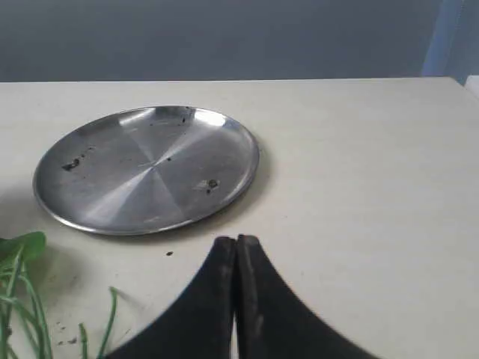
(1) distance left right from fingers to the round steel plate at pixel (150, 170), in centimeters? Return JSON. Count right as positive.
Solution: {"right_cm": -10.3}
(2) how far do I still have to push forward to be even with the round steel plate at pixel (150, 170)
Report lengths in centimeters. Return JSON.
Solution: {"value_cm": 31.8}
